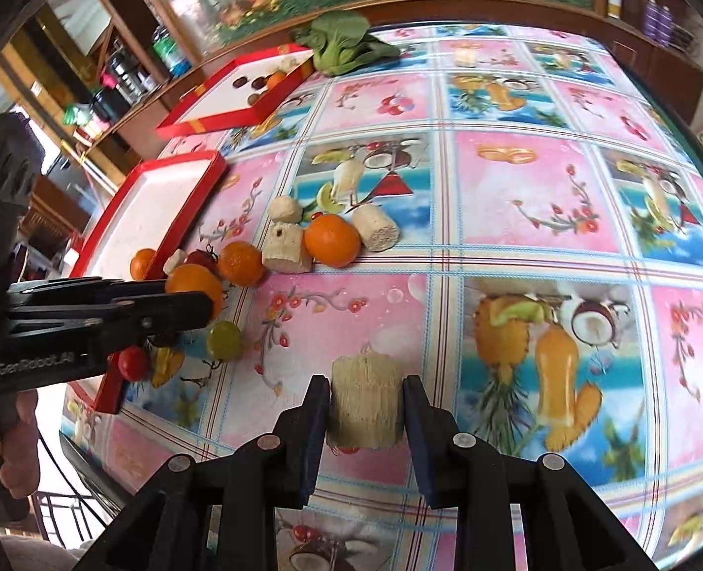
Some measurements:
Input: Pixel (367, 206) is how far from the camera?
Output: 197 mm.
Input: Is the gap between the camera and pixel (384, 118) smaller than 180 mm? Answer yes or no.
Output: No.
Input: Pixel (303, 157) or pixel (596, 249), farther from camera?
Output: Pixel (303, 157).
Input: Can you estimate how far pixel (367, 206) is from pixel (280, 111)?
Output: 265 mm.
Input: Range to pixel (601, 430)?
Output: 110 mm.
Input: I'd like the distance from the camera to pixel (254, 87).
Output: 403 mm.
Input: Say whether pixel (280, 111) is located less than 540 mm from the camera that shot this. Answer yes or no.
Output: Yes.
Input: Please give distance of pixel (303, 157) from pixel (596, 249).
Output: 268 mm.
